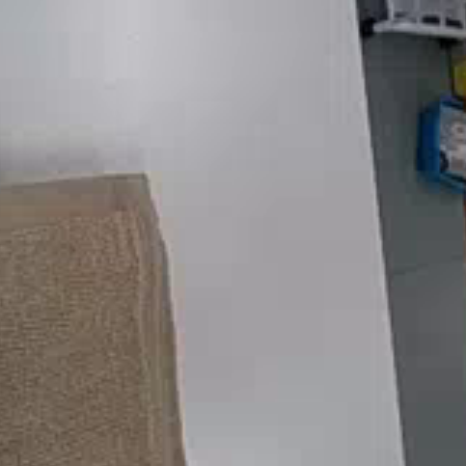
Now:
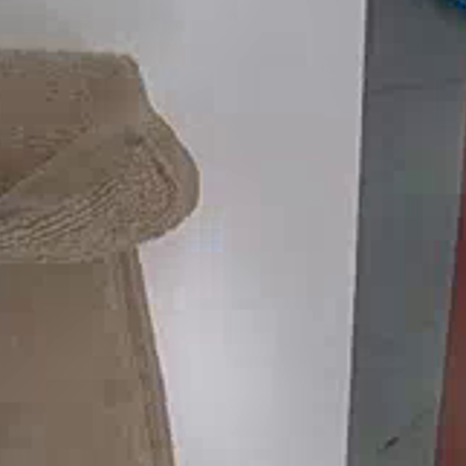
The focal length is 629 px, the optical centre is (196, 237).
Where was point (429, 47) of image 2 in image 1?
[424, 228]
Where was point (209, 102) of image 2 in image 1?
[202, 412]
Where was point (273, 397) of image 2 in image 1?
out of view
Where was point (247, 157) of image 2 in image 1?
out of view
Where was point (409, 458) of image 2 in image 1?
out of view
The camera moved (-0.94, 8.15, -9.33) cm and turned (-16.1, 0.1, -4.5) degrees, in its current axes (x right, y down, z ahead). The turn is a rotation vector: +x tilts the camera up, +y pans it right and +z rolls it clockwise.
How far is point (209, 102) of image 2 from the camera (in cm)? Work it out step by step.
Same point in image 1: (202, 412)
Lens distortion: small
With the camera's turn undone = (202, 412) rotated by (16.1, -0.1, 4.5) degrees = (194, 231)
Parallax in y = 231 − 102 = 129 px
Pixels from centre = 231 − 237 = -6 px
Depth = (focal length × move down − pixels from centre × move ahead) / parallax = (629 × 8.15 − (-6) × (-9.33)) / 129 = (5126.35 − 55.98) / 129 = 5070.37 / 129 = 39.3 cm
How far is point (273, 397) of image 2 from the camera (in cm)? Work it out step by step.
Same point in image 1: out of view, so can't triangulate
Estimated depth ≈ 49.8 cm
